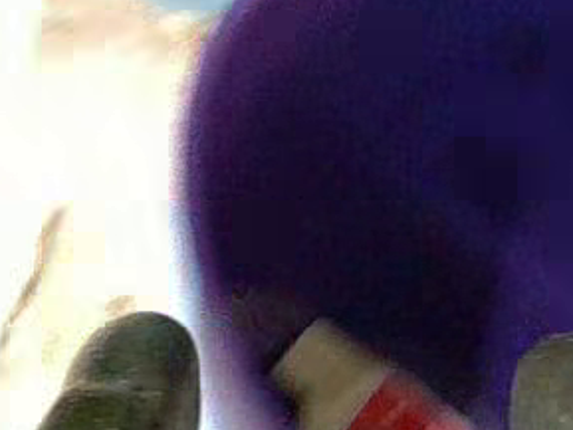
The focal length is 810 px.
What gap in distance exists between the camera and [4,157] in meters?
0.866

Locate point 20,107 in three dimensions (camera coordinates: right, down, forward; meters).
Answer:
(-0.292, -0.116, 0.902)

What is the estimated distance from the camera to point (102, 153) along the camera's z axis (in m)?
0.884

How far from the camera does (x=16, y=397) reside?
2.381 ft

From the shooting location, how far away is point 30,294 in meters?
0.785

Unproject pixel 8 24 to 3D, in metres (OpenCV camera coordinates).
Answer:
(-0.322, -0.219, 0.961)

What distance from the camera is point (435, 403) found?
1.644ft

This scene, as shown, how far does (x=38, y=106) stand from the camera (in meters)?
0.906

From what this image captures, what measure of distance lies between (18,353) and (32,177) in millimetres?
201

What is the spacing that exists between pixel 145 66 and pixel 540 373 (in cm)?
89.9

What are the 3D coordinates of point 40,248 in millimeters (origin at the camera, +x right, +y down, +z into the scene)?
(-248, 35, 814)

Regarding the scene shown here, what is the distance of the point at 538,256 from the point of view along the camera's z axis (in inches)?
17.95

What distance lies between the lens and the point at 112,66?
37.35 inches

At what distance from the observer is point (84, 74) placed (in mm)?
937
